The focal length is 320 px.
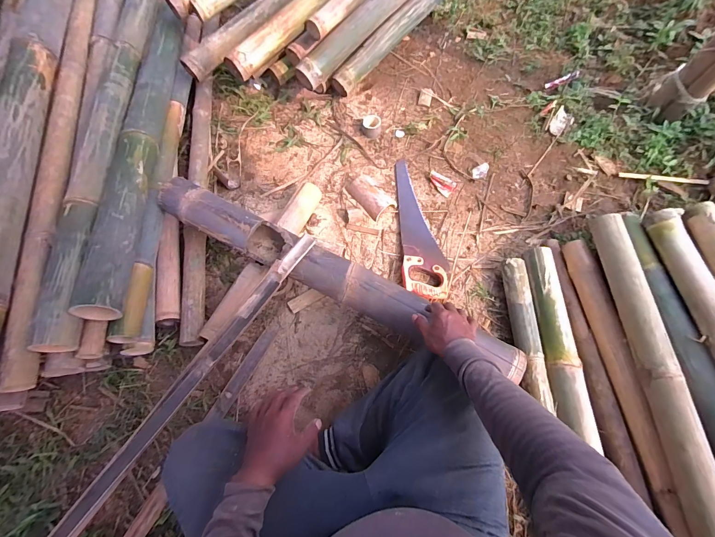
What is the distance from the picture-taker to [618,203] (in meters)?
0.957

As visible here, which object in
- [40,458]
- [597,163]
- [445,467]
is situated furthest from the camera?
[597,163]

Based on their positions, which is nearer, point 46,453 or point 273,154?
point 46,453

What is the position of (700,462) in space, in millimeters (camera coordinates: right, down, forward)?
(610, 345, 576)

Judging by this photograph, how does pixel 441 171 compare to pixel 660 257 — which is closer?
pixel 660 257

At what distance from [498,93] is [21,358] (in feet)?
4.812

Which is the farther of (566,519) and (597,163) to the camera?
(597,163)

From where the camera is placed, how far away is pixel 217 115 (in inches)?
44.28

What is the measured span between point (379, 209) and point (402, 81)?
1.963 ft

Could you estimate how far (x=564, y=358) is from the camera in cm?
71.3

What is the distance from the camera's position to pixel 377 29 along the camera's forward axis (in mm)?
1072

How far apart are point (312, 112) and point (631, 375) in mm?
1158

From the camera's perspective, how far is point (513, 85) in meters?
1.162

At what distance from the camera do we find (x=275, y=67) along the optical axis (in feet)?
3.686

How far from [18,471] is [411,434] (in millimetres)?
812

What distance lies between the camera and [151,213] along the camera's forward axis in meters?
0.766

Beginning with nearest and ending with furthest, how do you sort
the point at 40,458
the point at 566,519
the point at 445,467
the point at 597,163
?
the point at 566,519 → the point at 445,467 → the point at 40,458 → the point at 597,163

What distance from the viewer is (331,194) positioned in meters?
0.985

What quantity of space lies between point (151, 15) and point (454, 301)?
1342mm

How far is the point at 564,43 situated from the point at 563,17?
9.5 centimetres

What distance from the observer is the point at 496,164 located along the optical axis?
1.025 metres

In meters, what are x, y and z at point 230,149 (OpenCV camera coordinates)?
(-0.422, -0.395, 1.075)

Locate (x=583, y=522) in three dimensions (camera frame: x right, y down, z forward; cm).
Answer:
(18.5, 20.8, 26.6)
